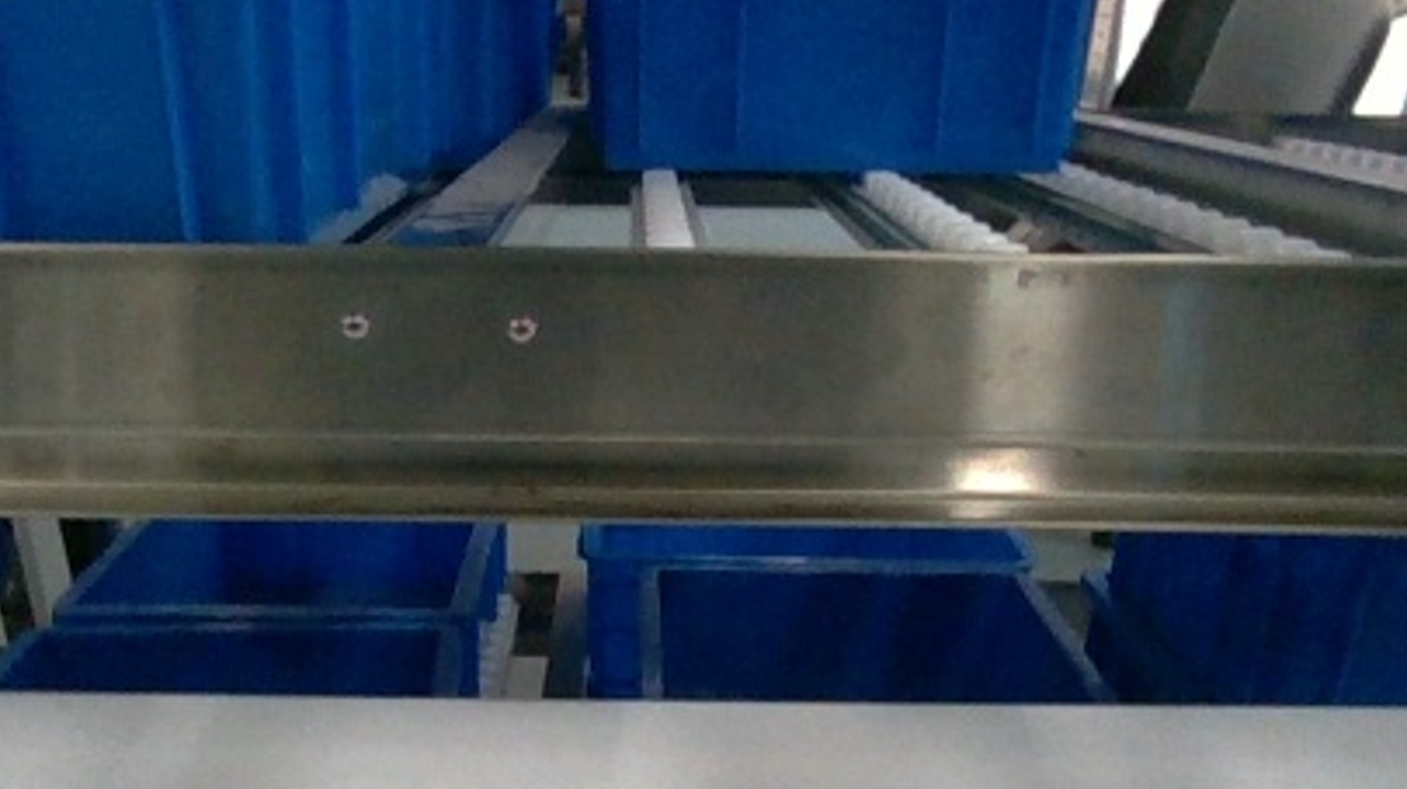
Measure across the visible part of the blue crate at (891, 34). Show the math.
Physical size ≈ 32.2 cm
Opposite edges: (592, 34), (1085, 34)
Size in pixels = 1085 − 592 = 493 px
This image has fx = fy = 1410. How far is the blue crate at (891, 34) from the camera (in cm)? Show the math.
Distance = focal length × physical size ÷ size in pixels = 1410 × 32.2 ÷ 493 = 92.1 cm
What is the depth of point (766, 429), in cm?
50.8
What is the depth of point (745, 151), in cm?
94.7
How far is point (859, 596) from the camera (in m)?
1.240
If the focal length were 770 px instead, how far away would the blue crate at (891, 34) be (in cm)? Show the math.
Distance = focal length × physical size ÷ size in pixels = 770 × 32.2 ÷ 493 = 50.3 cm
